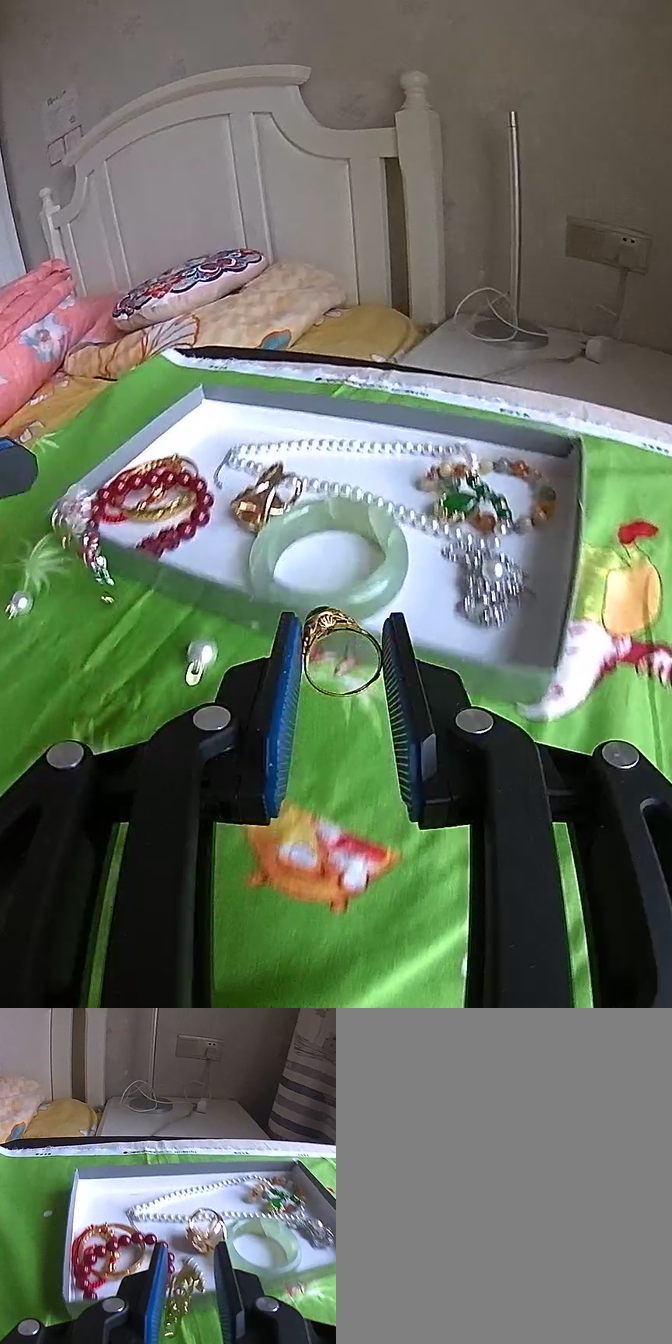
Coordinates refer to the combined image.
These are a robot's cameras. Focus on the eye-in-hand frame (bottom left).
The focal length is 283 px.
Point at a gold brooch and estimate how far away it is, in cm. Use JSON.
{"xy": [206, 1231], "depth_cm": 26.0}
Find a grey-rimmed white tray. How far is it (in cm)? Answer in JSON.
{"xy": [71, 1229], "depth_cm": 23.7}
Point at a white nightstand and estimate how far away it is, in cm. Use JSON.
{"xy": [183, 1119], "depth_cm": 87.8}
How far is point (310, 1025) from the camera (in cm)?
70.5
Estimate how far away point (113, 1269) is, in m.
0.224
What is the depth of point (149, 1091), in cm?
96.2
